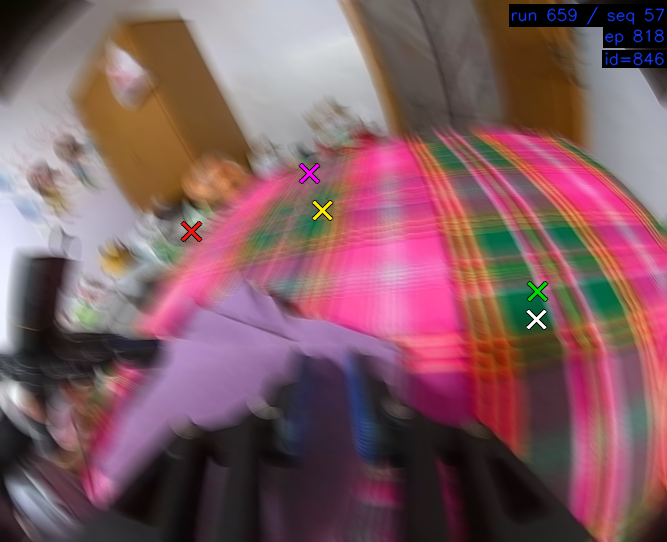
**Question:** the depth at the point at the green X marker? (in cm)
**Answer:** 13.6

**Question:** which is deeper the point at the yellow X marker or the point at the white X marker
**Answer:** point at the yellow X marker

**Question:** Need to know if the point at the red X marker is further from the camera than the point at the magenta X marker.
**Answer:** Yes

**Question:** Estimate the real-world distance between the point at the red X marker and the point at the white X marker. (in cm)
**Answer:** 115.6

